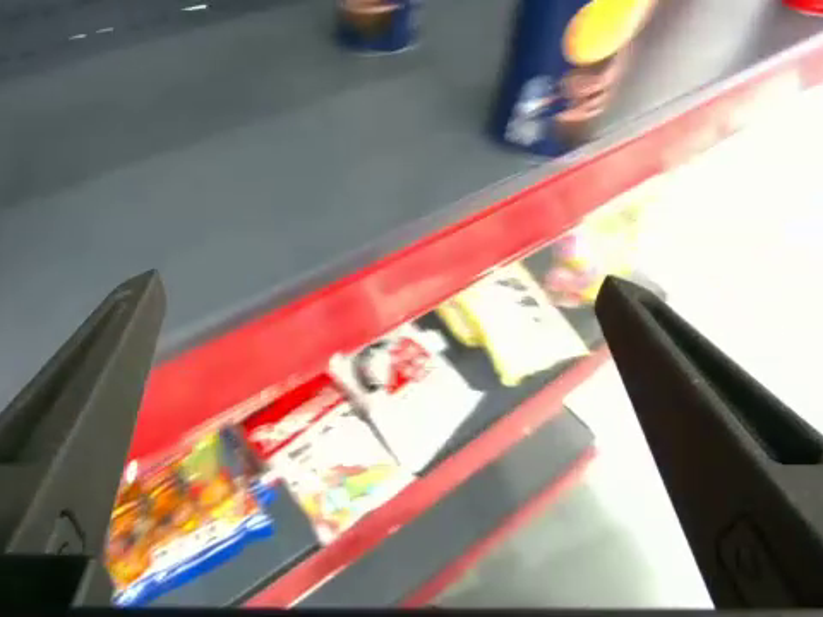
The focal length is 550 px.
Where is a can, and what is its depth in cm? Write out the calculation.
Location: (573, 35)
Edge pixels: (509, 49), (616, 84)
Size in the image = sqrt((616 - 509)^2 + (84 - 49)^2) = 113 px
Physical size: about 6.5 cm
Depth = focal length * physical size / size in the image = 550 * 6.5 / 113 = 31.6 cm
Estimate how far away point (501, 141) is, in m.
0.34
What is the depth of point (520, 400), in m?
0.71
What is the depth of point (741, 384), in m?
0.09
